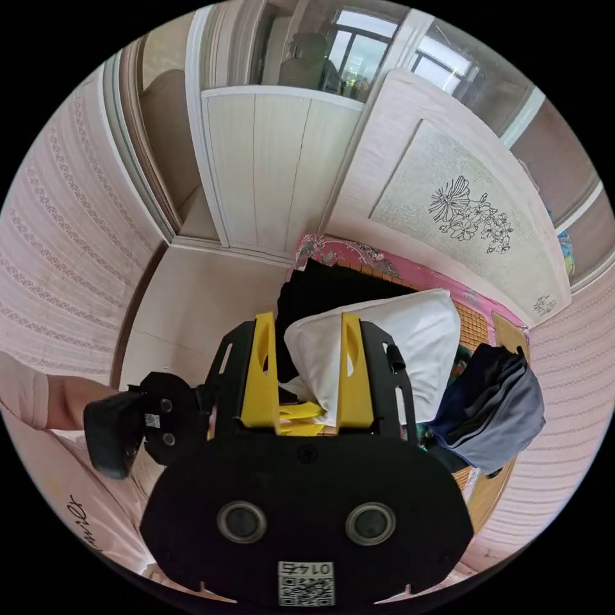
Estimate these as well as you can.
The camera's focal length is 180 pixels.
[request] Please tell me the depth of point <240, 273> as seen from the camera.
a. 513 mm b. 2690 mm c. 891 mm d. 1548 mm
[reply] c
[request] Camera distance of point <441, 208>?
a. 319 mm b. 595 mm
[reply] a
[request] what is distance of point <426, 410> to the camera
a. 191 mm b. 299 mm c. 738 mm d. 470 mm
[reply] a
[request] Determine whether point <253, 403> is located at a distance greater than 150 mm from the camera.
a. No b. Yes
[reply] a
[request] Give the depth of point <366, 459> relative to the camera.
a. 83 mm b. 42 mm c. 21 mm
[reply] b
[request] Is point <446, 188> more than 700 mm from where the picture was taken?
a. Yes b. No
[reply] b
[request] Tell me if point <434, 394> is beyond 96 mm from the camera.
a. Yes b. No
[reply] a
